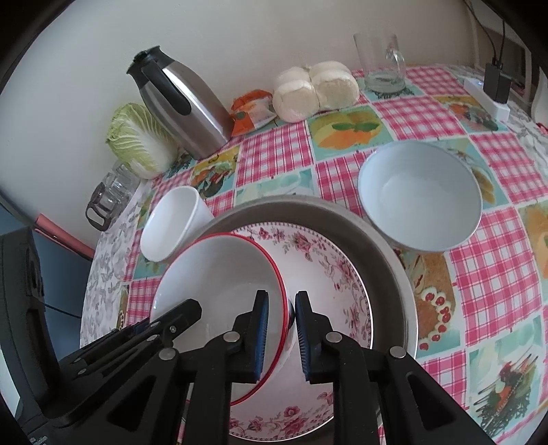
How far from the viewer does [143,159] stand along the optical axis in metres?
0.390

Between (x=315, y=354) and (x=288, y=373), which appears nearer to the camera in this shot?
(x=315, y=354)

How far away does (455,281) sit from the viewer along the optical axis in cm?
13.9

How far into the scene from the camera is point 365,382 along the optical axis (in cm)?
5.2

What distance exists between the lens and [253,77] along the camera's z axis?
403 millimetres

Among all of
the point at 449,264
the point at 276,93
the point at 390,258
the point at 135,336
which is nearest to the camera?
the point at 135,336

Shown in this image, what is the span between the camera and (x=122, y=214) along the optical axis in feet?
1.577

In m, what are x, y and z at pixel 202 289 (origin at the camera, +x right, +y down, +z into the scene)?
(-0.061, 0.040, 0.162)

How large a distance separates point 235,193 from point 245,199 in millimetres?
27

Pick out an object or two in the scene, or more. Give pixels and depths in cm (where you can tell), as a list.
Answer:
- round grey metal pan (387, 246): 12.9 cm
- floral plate (325, 267): 16.1 cm
- plug (486, 96)
- white square bowl (171, 226): 30.3 cm
- pale blue round bowl (420, 195): 16.1 cm

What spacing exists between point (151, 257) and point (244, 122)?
0.283 meters

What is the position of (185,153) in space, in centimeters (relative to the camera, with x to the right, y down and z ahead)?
(-23.9, -22.6, 47.1)

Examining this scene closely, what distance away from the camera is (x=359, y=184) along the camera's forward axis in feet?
0.537

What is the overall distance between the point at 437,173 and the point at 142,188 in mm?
656

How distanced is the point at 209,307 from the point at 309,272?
0.089m

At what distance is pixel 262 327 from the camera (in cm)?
9.0

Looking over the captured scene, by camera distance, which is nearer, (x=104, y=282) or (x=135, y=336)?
(x=135, y=336)

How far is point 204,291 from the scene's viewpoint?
0.533 ft
